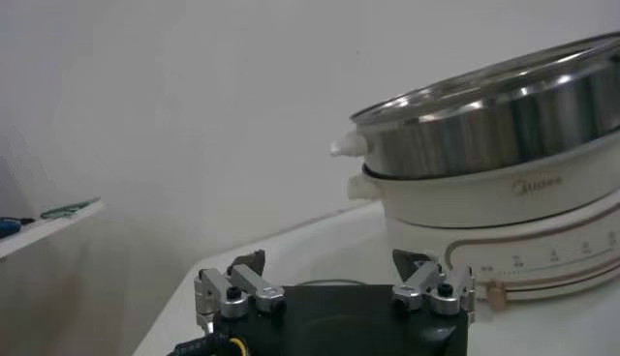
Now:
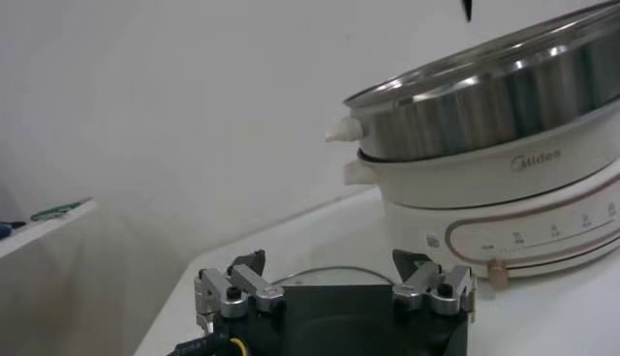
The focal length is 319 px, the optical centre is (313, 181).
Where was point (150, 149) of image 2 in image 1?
[159, 153]
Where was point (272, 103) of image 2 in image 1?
[281, 114]
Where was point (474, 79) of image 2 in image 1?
[479, 104]
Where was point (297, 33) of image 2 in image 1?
[309, 47]
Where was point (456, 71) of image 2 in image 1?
[462, 94]
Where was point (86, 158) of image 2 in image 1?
[96, 159]
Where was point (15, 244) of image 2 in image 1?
[23, 241]
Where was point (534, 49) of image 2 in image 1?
[538, 78]
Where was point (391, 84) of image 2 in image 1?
[398, 102]
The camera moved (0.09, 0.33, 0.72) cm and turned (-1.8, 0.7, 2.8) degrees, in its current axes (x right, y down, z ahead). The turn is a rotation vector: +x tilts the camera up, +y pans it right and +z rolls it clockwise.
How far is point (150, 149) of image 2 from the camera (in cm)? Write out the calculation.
Match in image 1: (159, 153)
Lens distortion: small
Corrected for the turn = (159, 153) rotated by (1.8, -0.7, -2.8) degrees = (152, 150)
Shift in x = 152 - 150 = 2 px, too small to triangulate
Depth by eye ~ 68.6 cm
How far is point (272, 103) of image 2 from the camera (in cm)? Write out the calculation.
Match in image 1: (281, 114)
Lens distortion: small
Corrected for the turn = (281, 114) rotated by (1.8, -0.7, -2.8) degrees = (273, 105)
Shift in y = 105 - 103 = 2 px, too small to triangulate
Depth by eye ~ 67.6 cm
